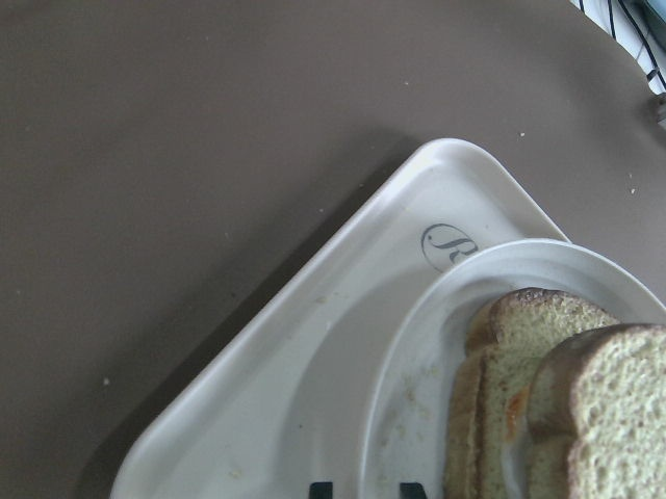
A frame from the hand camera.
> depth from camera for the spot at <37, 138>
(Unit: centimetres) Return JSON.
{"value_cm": 16.5}
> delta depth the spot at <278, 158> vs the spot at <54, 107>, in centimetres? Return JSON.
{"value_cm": 3.1}
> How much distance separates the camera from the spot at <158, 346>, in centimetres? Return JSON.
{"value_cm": 16.2}
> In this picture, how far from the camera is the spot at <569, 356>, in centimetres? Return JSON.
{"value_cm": 16.4}
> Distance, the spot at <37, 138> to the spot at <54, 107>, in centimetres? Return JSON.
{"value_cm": 1.4}
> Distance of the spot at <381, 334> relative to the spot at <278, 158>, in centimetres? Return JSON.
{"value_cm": 8.4}
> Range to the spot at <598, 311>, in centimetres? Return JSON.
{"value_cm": 20.0}
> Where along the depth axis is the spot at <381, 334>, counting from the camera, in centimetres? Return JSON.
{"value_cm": 19.6}
